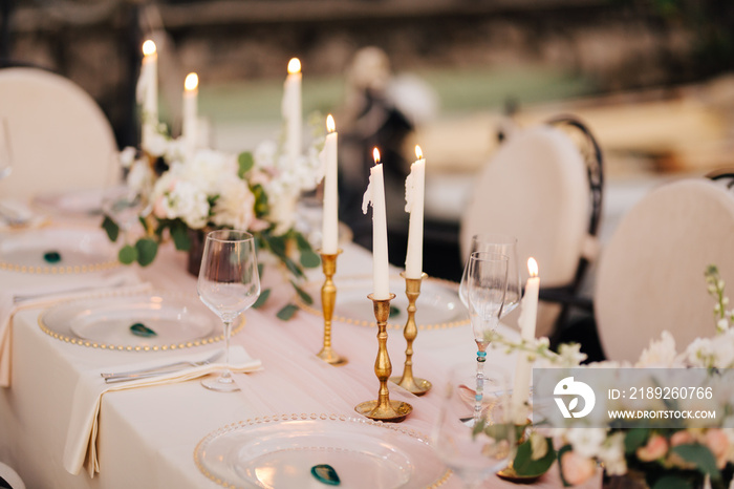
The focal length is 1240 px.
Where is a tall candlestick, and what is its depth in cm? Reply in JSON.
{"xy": [526, 336], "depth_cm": 147.8}
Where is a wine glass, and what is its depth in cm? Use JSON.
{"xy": [486, 304], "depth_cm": 172.8}
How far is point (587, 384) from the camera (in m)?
1.418
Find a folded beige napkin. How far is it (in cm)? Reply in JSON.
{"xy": [98, 387], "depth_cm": 179.8}
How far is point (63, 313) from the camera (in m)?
2.069
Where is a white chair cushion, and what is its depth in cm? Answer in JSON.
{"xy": [535, 205], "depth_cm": 278.6}
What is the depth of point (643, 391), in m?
1.398
